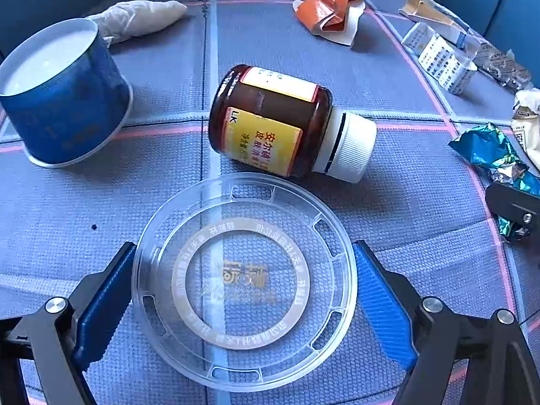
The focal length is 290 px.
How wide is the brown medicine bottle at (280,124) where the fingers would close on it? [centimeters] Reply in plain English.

About 4.1 cm.

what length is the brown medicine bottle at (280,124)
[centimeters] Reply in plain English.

Roughly 6.8 cm.

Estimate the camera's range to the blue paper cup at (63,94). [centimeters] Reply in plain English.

Roughly 11.7 cm from the viewpoint.

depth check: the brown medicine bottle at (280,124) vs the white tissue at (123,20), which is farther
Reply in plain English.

It's the white tissue.

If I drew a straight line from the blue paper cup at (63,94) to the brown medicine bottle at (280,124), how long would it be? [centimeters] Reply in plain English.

It's about 10.3 cm.

